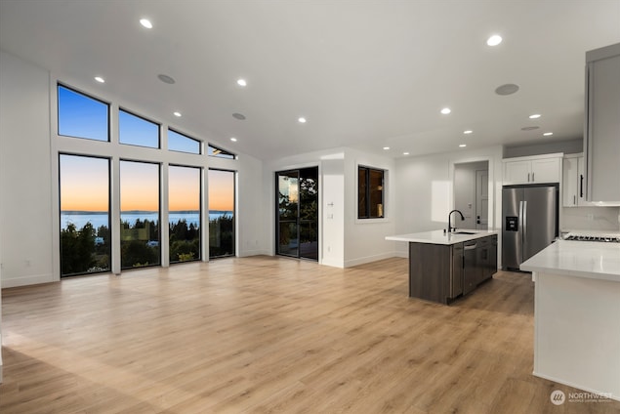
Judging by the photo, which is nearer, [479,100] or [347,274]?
[479,100]

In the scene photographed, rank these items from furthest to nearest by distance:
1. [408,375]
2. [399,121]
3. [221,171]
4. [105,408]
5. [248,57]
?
[221,171] → [399,121] → [248,57] → [408,375] → [105,408]

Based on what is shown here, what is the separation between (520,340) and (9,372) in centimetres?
456

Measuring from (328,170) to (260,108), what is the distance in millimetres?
2226

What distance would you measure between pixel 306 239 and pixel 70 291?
475 cm

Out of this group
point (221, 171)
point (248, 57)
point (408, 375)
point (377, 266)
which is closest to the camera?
point (408, 375)

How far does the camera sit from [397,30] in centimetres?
312

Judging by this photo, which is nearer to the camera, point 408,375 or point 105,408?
point 105,408

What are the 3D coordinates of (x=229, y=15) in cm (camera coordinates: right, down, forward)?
(-86, -207, 326)

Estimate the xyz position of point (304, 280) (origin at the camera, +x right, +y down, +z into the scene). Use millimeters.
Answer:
(-106, 1339, 5487)

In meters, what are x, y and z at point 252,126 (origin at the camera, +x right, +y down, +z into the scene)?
(-1.19, -1.67, 6.25)

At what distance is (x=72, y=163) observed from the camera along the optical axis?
588cm

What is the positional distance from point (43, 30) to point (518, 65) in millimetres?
6227

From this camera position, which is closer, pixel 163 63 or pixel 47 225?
pixel 163 63

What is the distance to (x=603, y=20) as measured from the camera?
110 inches

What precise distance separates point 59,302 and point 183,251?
3040mm

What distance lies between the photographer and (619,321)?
81.1 inches

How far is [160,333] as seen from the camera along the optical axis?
3.22 meters

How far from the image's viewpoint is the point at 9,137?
16.6 feet

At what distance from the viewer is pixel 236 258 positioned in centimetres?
800

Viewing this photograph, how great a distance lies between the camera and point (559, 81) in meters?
3.76

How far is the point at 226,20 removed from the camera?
335 cm

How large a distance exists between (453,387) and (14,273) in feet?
22.1
